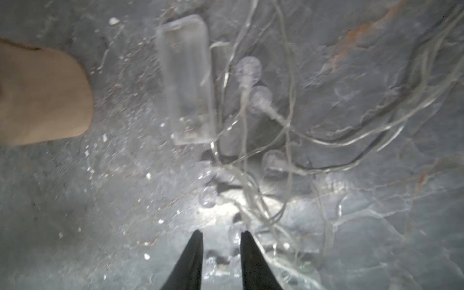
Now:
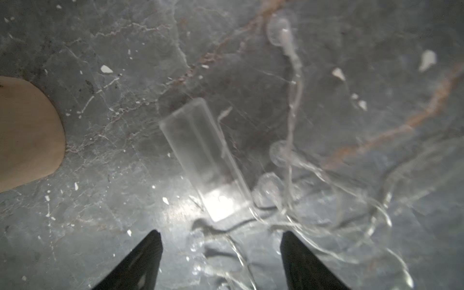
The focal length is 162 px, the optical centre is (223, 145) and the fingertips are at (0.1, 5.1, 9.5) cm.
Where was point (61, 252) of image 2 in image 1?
[101, 202]
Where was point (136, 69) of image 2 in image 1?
[135, 11]
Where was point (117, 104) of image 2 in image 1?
[125, 51]
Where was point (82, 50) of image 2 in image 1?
[95, 10]
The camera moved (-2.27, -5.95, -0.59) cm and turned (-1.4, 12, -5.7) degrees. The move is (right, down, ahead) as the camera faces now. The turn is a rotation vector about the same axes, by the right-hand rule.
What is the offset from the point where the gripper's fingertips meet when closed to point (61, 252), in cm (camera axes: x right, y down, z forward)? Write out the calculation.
Same point in image 1: (101, 202)
Lens distortion: small
Without the rotation = (101, 202) rotated by (1.4, -12, 5.7) degrees = (32, 193)
Shift in y = 193 − 252 = -59 px
Pixels from centre = 193 − 145 = 48 px
Depth = (focal length × move down − pixels from centre × move ahead) / shift = (162 × (-5.95) − 48 × (-0.59)) / (-59) = (-963.9 − (-28.32)) / (-59) = -935.58 / (-59) = 15.9 cm
Right of the camera ≈ -15.9 cm
Down from the camera ≈ 9.8 cm
Offset = (right, down, depth) − fingertips = (-15.9, 9.8, 15.9) − (0.1, 5.1, 9.5) = (-16.0, 4.7, 6.4) cm
Between the fingers? no
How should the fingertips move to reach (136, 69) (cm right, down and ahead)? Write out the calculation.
Same point in image 1: (135, 11)
Lens distortion: small
Without the rotation = (135, 11) rotated by (1.4, -12, 5.7) degrees = (99, -28)
Shift in y = -28 − 69 = -97 px
Pixels from centre = -28 − 145 = -173 px
Depth = (focal length × move down − pixels from centre × move ahead) / shift = (162 × (-5.95) − (-173) × (-0.59)) / (-97) = (-963.9 − 102.07) / (-97) = -1065.97 / (-97) = 11.0 cm
Right of the camera ≈ -5.9 cm
Down from the camera ≈ -4.8 cm
Offset = (right, down, depth) − fingertips = (-5.9, -4.8, 11.0) − (0.1, 5.1, 9.5) = (-6.0, -9.9, 1.5) cm
Between the fingers? no
